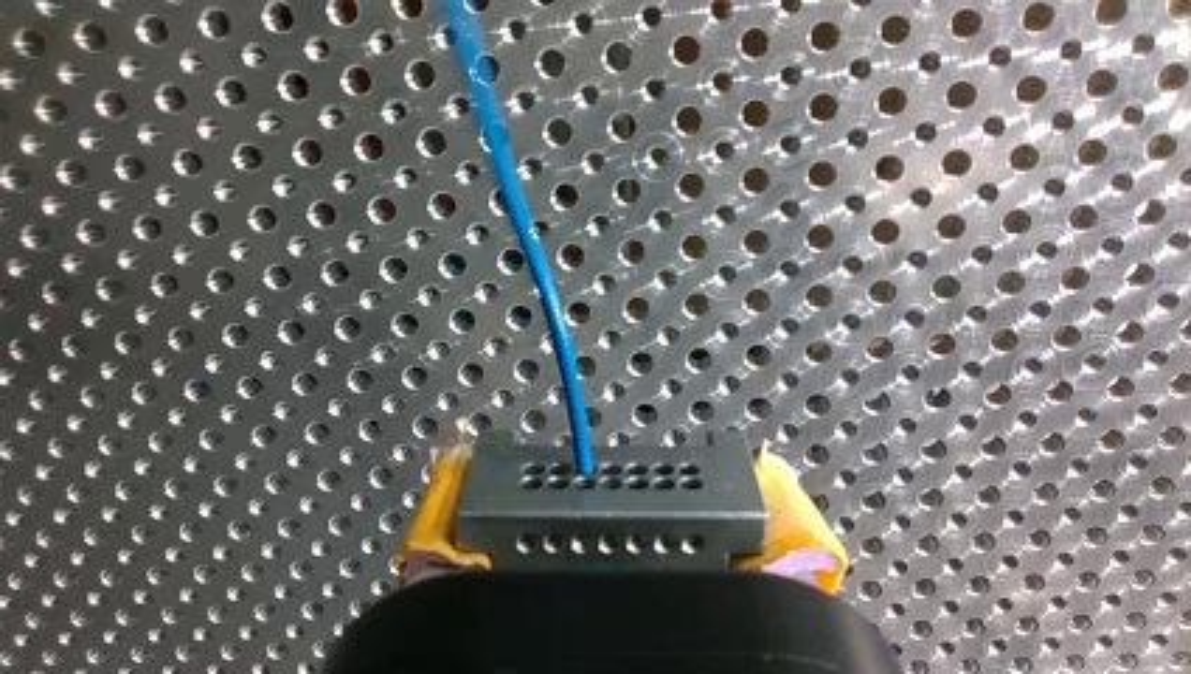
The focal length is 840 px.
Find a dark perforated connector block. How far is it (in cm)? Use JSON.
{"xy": [667, 512], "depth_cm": 11.0}
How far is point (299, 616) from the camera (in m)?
0.345
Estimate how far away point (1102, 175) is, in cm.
25.9
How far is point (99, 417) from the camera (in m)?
0.313
